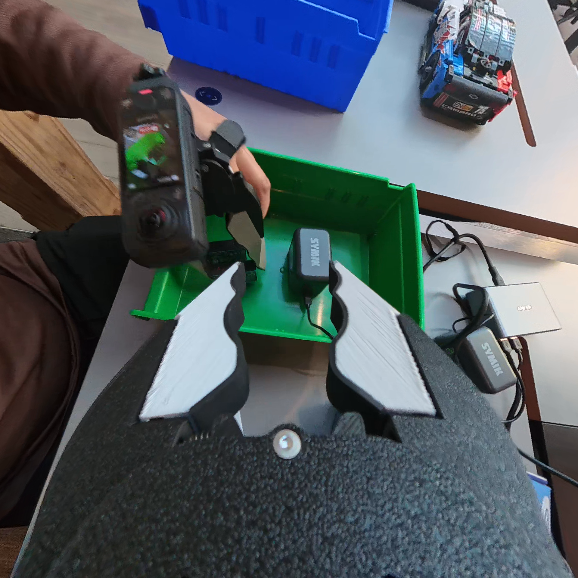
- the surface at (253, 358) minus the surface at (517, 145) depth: -9.5 cm
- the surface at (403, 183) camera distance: 34.1 cm
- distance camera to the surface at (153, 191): 13.7 cm
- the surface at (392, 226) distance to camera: 33.0 cm
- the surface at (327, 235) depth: 31.1 cm
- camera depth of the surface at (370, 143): 35.7 cm
